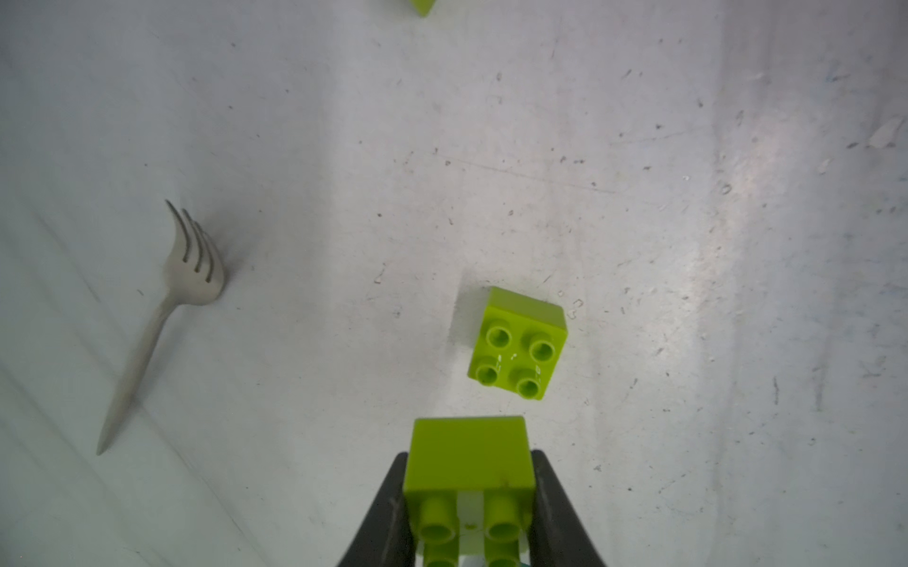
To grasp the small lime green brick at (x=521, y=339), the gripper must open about 2.7 cm.
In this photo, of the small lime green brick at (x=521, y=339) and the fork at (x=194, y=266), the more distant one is the fork.
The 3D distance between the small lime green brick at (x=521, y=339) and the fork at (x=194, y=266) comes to 14.3 cm.
